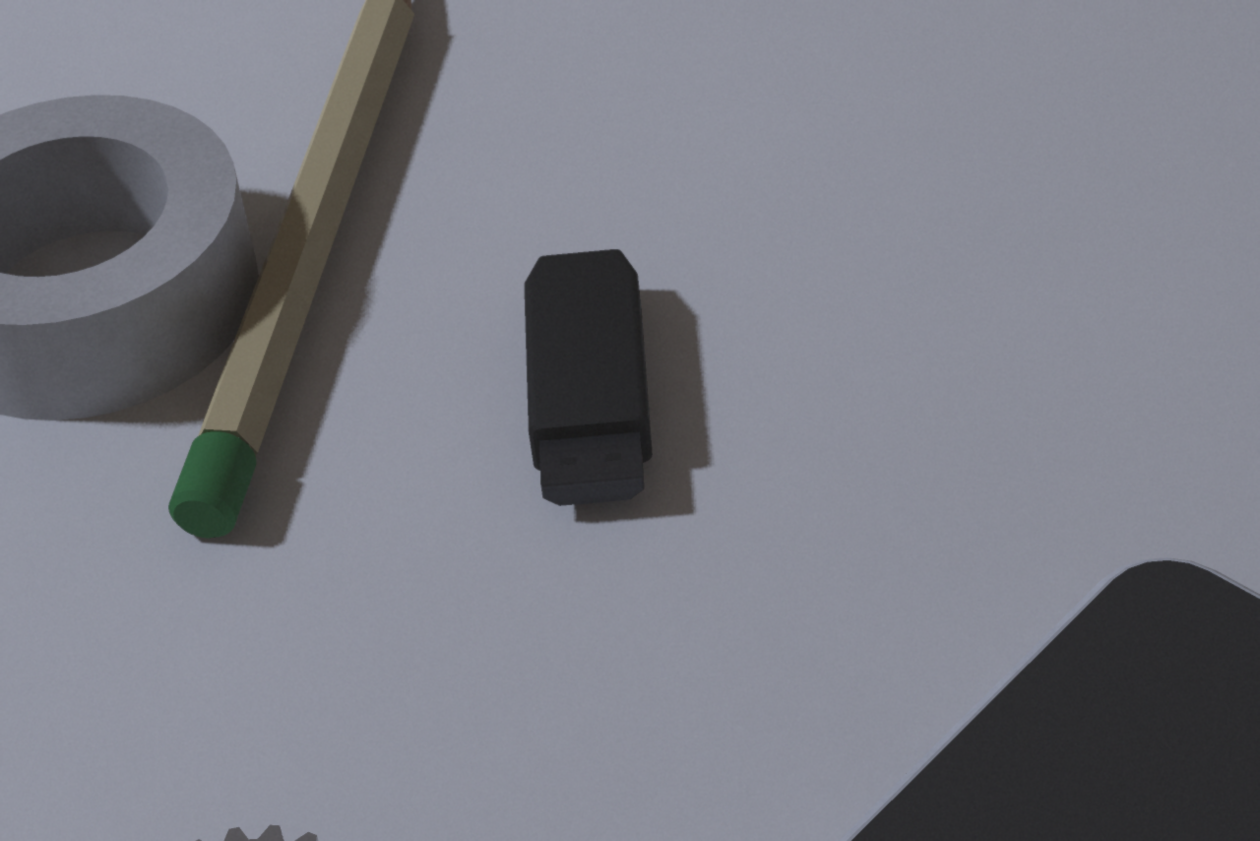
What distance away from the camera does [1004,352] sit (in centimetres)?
39.6

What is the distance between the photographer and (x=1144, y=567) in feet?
1.160

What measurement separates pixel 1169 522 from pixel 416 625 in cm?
10.2

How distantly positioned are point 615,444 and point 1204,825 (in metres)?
0.099

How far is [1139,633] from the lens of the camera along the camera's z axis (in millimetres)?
346

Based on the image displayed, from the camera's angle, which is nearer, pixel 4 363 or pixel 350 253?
pixel 4 363

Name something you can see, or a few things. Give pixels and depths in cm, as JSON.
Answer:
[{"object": "plug", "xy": [587, 377], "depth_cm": 38.6}]

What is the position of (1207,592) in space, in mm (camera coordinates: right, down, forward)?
(73, 22, 350)

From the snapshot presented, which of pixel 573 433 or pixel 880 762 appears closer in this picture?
pixel 880 762

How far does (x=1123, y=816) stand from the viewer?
1.070 ft

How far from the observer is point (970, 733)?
1.106 ft

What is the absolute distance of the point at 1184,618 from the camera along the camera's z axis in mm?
347

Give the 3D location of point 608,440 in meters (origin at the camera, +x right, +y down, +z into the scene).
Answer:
(-0.003, 0.003, 0.380)

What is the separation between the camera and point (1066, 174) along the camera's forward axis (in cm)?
42.3

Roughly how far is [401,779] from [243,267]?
0.315 feet

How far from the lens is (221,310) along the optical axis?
0.406 m

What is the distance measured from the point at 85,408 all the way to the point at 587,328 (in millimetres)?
74

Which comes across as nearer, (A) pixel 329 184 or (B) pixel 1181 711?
(B) pixel 1181 711
